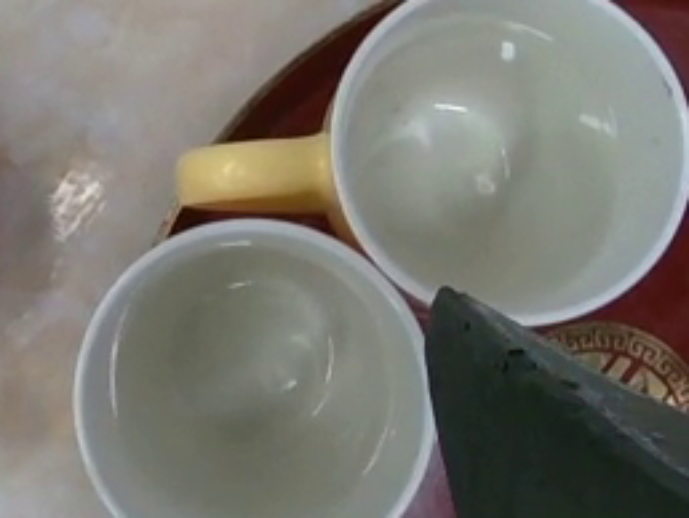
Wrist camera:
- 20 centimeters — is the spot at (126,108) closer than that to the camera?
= no
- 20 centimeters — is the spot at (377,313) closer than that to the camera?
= no
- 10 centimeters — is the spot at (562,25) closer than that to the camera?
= no
